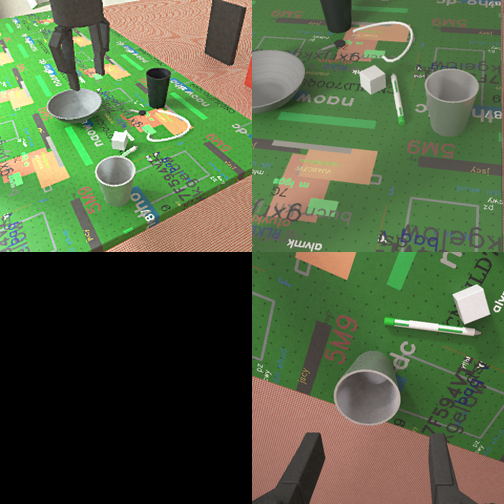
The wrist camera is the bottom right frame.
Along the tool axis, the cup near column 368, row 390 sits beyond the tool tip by 23 centimeters.
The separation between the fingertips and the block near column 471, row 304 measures 24 centimeters.
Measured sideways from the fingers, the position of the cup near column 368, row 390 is 4 centimeters to the left.
